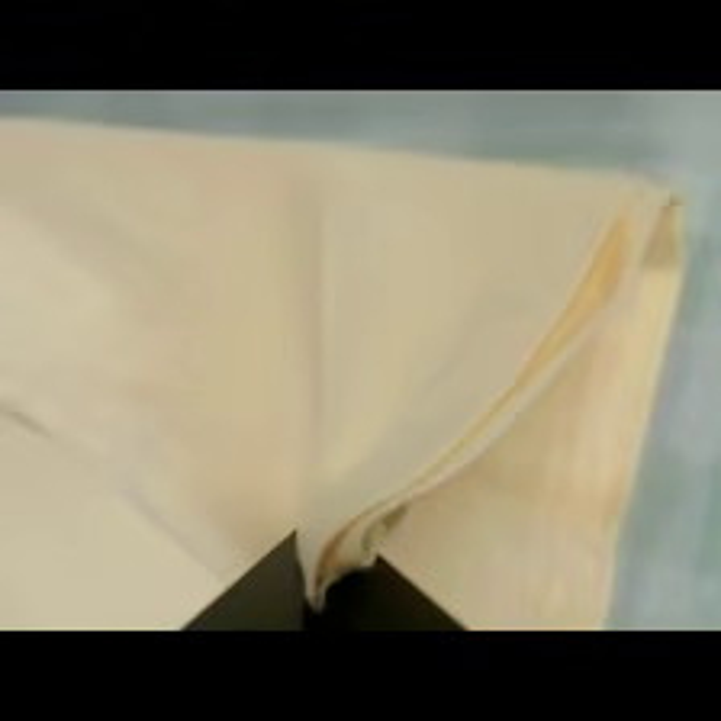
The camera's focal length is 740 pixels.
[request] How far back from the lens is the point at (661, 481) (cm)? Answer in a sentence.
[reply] The point at (661, 481) sits about 22.8 centimeters away.
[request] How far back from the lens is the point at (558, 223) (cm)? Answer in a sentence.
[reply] The point at (558, 223) sits about 22.3 centimeters away.
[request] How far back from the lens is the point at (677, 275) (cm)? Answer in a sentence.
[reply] The point at (677, 275) sits about 21.0 centimeters away.
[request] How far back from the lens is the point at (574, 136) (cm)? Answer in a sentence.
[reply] The point at (574, 136) sits about 21.3 centimeters away.
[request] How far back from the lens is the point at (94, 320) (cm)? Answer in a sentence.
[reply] The point at (94, 320) sits about 27.4 centimeters away.
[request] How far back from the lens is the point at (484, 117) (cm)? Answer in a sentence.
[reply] The point at (484, 117) sits about 22.4 centimeters away.
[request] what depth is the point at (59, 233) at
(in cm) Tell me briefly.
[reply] Roughly 27.7 centimeters from the viewpoint.
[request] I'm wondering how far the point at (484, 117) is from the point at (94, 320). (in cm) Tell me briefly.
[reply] ~15.3 centimeters
